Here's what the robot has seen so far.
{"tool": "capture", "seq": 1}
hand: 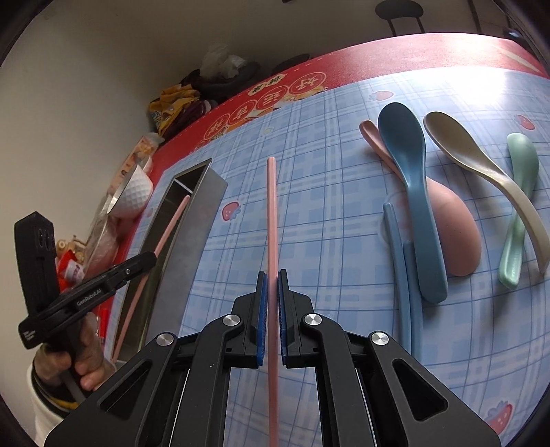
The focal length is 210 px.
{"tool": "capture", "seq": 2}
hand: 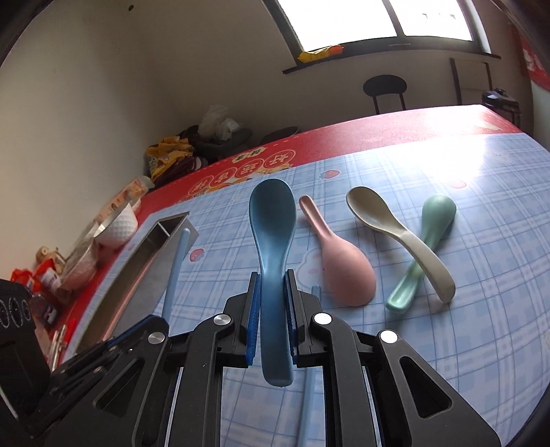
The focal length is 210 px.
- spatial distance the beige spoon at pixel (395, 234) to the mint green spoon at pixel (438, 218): 5 centimetres
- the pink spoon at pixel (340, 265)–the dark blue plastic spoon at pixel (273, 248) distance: 5 centimetres
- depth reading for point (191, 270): 26 centimetres
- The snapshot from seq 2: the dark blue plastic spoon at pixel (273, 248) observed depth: 14 centimetres
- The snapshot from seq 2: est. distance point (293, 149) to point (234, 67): 96 centimetres
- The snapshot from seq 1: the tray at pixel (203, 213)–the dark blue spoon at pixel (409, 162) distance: 20 centimetres
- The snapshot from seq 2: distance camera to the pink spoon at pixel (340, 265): 15 centimetres
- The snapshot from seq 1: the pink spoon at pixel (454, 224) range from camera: 8 centimetres
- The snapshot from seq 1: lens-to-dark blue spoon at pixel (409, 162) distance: 12 centimetres
